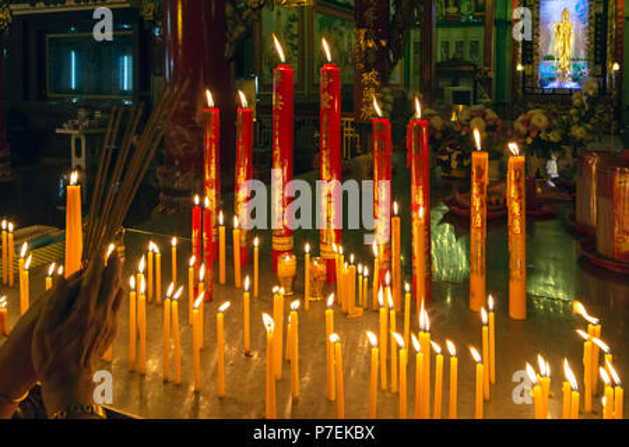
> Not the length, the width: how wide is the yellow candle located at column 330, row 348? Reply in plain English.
roughly 1 centimetre
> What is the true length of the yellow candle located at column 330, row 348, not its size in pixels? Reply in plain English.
About 17 centimetres, I think.
